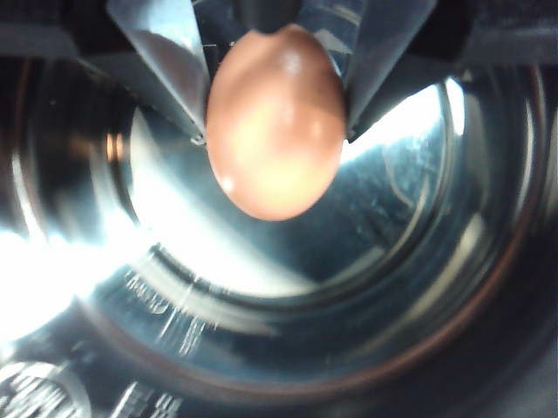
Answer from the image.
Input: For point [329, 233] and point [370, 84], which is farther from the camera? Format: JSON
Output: {"answer": "point [329, 233]"}
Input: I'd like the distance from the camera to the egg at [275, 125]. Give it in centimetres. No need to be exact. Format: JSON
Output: {"answer_cm": 10}
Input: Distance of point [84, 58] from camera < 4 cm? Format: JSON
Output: {"answer": false}
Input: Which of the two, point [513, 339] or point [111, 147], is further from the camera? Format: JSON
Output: {"answer": "point [111, 147]"}
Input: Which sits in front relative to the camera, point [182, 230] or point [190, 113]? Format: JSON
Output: {"answer": "point [190, 113]"}
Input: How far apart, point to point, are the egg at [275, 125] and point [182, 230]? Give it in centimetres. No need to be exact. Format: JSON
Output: {"answer_cm": 8}
